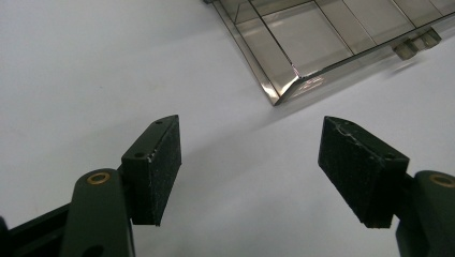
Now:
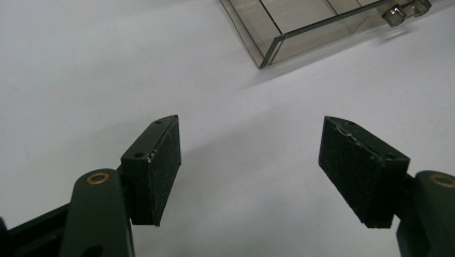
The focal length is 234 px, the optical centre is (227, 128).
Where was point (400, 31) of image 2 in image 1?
[410, 62]
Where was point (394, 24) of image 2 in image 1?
[406, 57]
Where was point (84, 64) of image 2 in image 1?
[94, 105]
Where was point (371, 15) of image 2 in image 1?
[383, 50]
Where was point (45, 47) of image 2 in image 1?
[54, 88]
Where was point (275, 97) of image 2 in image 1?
[291, 136]
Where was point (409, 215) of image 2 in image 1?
on the gripper
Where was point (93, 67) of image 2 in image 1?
[104, 109]
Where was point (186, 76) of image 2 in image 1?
[200, 116]
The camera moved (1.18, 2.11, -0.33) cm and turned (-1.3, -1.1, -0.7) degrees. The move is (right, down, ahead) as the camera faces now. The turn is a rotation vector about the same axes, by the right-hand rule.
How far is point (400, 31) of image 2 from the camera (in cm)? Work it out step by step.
Same point in image 1: (410, 62)
Lens distortion: small
With the camera's turn undone = (410, 62) rotated by (1.3, 1.1, 0.7) degrees = (419, 57)
Shift in y = 57 - 31 = 26 px
Pixels from centre = 57 - 128 = -71 px
Depth = (focal length * move down - pixels from centre * move ahead) / shift = (234 * 2.11 - (-71) * (-0.33)) / 26 = (493.74 - 23.43) / 26 = 470.31 / 26 = 18.1 cm
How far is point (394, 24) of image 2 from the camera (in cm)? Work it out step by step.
Same point in image 1: (406, 57)
Lens distortion: small
With the camera's turn undone = (406, 57) rotated by (1.3, 1.1, 0.7) degrees = (415, 52)
Shift in y = 52 - 24 = 28 px
Pixels from centre = 52 - 128 = -76 px
Depth = (focal length * move down - pixels from centre * move ahead) / shift = (234 * 2.11 - (-76) * (-0.33)) / 28 = (493.74 - 25.08) / 28 = 468.66 / 28 = 16.7 cm
